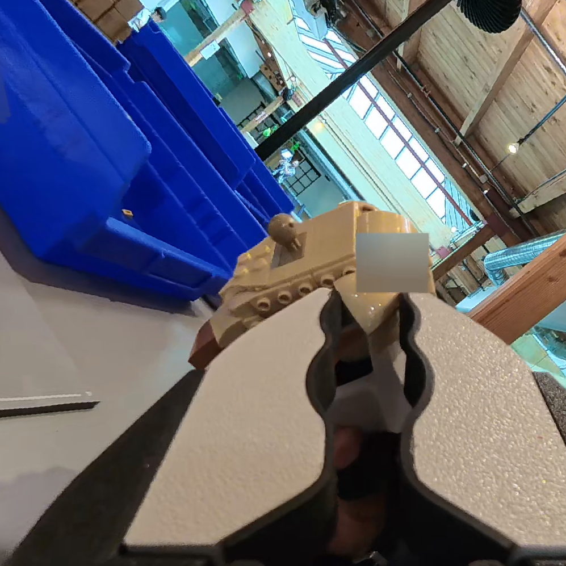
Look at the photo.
Checking: how far is the surface at column 559, row 297 from my camera right now? In centimetres, please. Digits only.
Answer:
159.2
Please tell me the depth of the surface at column 213, row 338 as seen from the camera. In centimetres, please. Digits only.
Answer:
18.3
For this image, determine the depth of the surface at column 465, row 516. In centimetres, please. Digits only.
Answer:
5.8
Does the surface at column 544, row 29 appear closer to the camera than the surface at column 115, row 473 in this picture?
Answer:
No.
depth of the surface at column 528, row 297
In centimetres, please. Digits only.
Answer:
160.9
